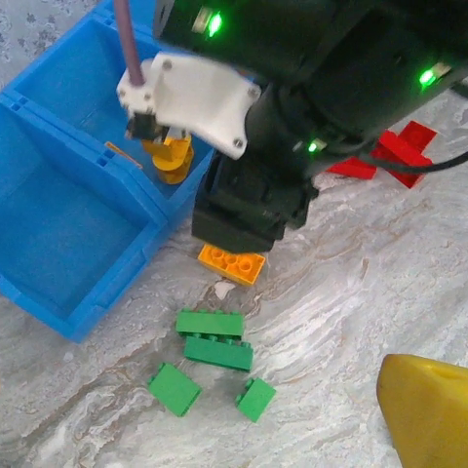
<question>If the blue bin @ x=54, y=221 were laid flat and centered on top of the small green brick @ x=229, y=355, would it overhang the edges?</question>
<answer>Yes.</answer>
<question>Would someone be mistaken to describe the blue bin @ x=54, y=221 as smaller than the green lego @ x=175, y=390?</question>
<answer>Yes.</answer>
